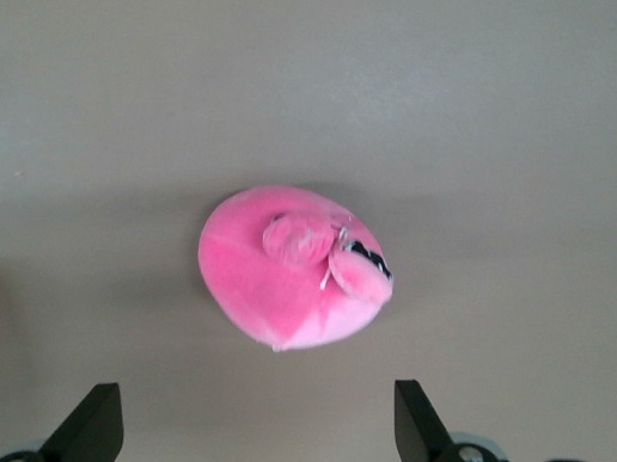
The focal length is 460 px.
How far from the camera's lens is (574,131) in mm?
504

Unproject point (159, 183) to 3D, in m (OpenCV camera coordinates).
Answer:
(-0.166, -0.053, 0.506)

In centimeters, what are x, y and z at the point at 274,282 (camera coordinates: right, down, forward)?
(-2.9, 4.3, 39.1)

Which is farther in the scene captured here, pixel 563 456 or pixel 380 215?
pixel 563 456

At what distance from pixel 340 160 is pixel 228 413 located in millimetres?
334

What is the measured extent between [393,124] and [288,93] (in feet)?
0.386

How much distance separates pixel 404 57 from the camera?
485 mm

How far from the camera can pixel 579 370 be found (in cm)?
56.3

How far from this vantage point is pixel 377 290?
37.0 cm

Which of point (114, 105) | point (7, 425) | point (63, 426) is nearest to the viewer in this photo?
point (63, 426)

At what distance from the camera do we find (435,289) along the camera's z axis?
21.20 inches

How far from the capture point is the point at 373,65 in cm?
48.5

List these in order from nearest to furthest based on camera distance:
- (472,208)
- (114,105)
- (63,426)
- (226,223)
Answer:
1. (63,426)
2. (226,223)
3. (114,105)
4. (472,208)

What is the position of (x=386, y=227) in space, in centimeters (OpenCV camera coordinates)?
(8.7, -0.4, 52.2)

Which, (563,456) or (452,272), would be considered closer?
(452,272)

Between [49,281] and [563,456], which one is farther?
[563,456]

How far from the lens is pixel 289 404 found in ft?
1.853

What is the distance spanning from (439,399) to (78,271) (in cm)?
45.4

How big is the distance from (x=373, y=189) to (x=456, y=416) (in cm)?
29.9

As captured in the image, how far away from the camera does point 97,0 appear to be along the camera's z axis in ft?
1.526

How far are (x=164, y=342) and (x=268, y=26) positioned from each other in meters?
0.375

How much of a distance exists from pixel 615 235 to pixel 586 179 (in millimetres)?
74

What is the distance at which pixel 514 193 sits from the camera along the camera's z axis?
1.697 ft
